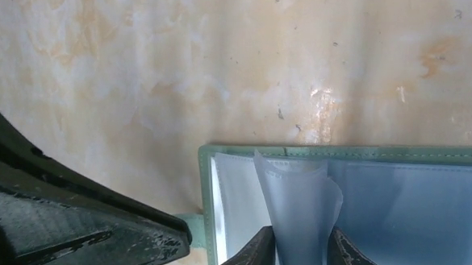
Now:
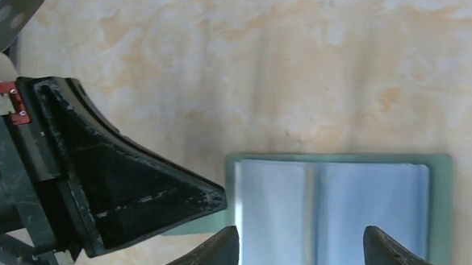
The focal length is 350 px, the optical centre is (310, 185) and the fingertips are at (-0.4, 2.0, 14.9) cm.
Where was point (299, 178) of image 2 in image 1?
[296, 183]
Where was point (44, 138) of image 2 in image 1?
out of view
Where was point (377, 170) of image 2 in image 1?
[415, 174]
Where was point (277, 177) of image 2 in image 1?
[265, 181]
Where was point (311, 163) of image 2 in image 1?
[313, 161]
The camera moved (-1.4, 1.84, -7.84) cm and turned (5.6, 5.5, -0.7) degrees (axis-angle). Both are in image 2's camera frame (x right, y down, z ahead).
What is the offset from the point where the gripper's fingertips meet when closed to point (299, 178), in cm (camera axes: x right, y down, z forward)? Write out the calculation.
In image 1: (296, 183)
Lens distortion: small
With the camera's turn undone = (296, 183) rotated by (-5.6, -5.5, 0.7) degrees = (262, 217)
Shift in y = 217 - 178 = 39 px
Pixels from centre = 217 - 185 = 32 px
Depth = (focal length * move down - pixels from centre * move ahead) / shift = (350 * 1.84 - 32 * (-7.84)) / 39 = (644 - (-250.88)) / 39 = 894.88 / 39 = 22.9 cm
Right of the camera = (x - centre x) * depth / focal length = (299 - 310) * 22.9 / 350 = -0.7 cm
Down from the camera = (y - centre y) * depth / focal length = (178 - 185) * 22.9 / 350 = -0.5 cm
Offset = (right, down, depth) - fingertips = (-0.7, -0.5, 22.9) - (-0.4, 2.0, 14.9) = (-0.3, -2.5, 8.0) cm
Would closing now pinch that exact spot? no
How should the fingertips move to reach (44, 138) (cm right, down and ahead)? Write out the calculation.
In image 1: out of view, so can't triangulate
Estimated depth ~ 17.1 cm
Right of the camera ~ -13.2 cm
Down from the camera ~ -2.3 cm
Offset = (right, down, depth) - fingertips = (-13.2, -2.3, 17.1) - (-0.4, 2.0, 14.9) = (-12.8, -4.3, 2.2) cm
Would closing now pinch that exact spot? no
